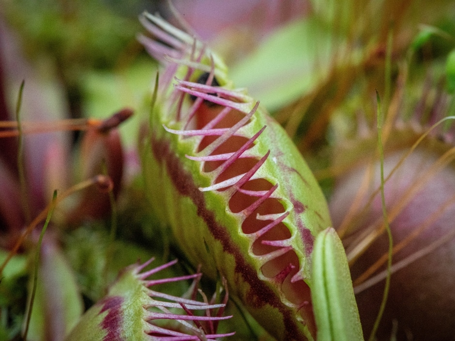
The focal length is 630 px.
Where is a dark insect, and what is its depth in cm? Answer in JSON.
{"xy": [204, 81], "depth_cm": 4.6}
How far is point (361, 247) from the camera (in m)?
0.049
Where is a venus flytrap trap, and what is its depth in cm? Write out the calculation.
Position in the image: (243, 195)
Edges: (141, 18), (325, 337)
Size in the image = sqrt((325 - 141)^2 + (337 - 18)^2) = 368 px
Physical size: about 2.4 cm
Depth = focal length * physical size / size in the image = 630 * 2.4 / 368 = 4.1 cm
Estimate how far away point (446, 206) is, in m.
0.049
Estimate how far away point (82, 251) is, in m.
0.060
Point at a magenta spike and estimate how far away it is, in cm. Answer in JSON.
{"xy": [184, 317], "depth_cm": 3.9}
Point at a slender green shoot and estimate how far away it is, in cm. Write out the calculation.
Position in the image: (21, 157)
Edges: (22, 81), (26, 222)
Size in the image = sqrt((26 - 22)^2 + (222 - 81)^2) = 141 px
Physical size: about 1.1 cm
Depth = focal length * physical size / size in the image = 630 * 1.1 / 141 = 4.9 cm
